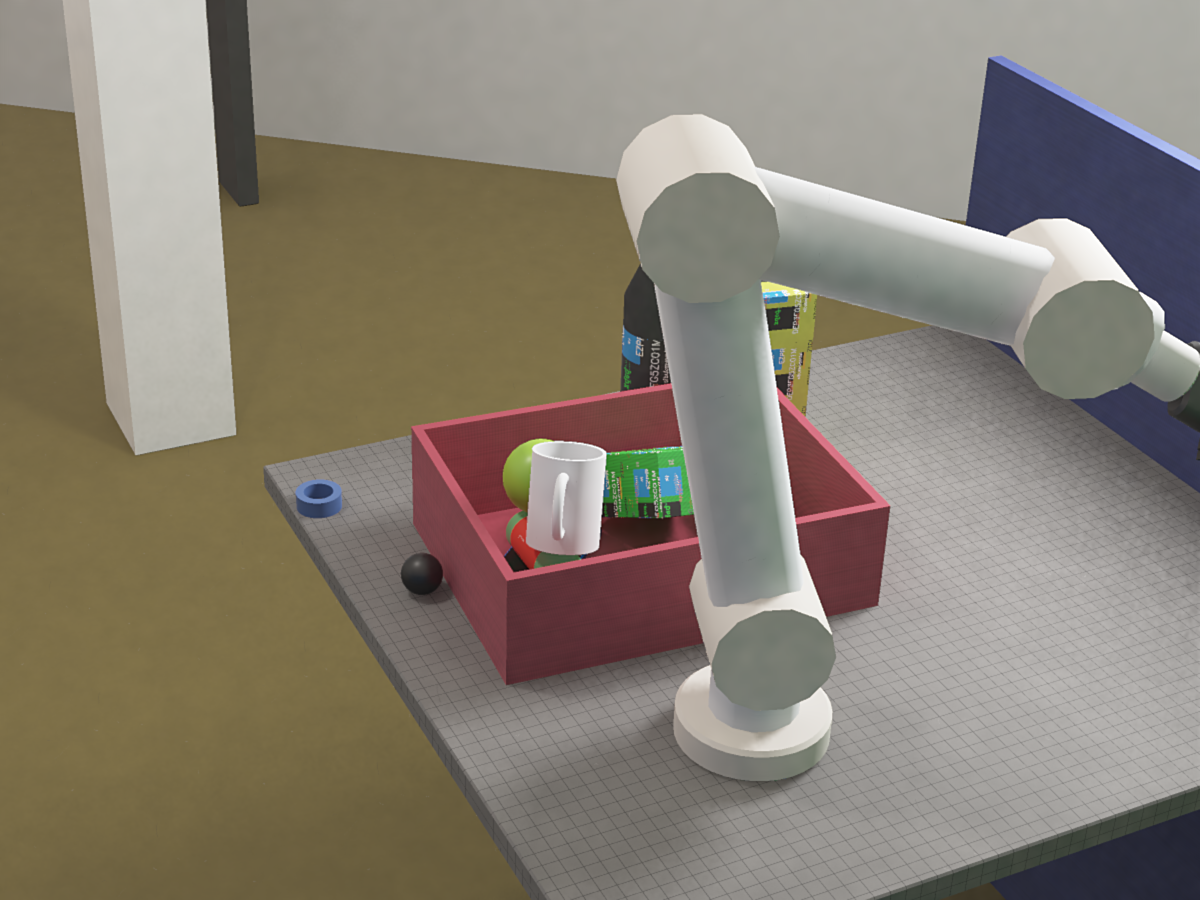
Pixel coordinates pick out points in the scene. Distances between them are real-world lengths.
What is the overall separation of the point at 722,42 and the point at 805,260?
327.1 centimetres

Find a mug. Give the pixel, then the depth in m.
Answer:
(565, 498), 1.914 m

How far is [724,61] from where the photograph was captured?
15.517ft

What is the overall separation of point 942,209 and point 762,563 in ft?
10.66

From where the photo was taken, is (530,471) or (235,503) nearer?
(530,471)

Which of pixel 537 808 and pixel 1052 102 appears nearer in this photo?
pixel 537 808

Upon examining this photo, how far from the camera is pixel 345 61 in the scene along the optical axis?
4.96 m

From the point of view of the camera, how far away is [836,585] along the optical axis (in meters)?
1.98

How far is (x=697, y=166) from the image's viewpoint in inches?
58.44

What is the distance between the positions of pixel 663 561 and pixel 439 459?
272 mm

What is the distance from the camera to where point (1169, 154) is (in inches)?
84.93

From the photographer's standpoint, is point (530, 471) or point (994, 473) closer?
point (530, 471)

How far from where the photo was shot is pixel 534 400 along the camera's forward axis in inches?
155.58

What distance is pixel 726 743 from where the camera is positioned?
176.1cm

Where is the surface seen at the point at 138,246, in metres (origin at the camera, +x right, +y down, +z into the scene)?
(-0.819, -0.361, 3.519)

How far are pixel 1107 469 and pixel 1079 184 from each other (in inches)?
13.16

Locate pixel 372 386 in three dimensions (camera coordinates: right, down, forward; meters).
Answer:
(-0.457, -0.127, 3.981)

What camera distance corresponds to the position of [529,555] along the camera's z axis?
198.3 centimetres
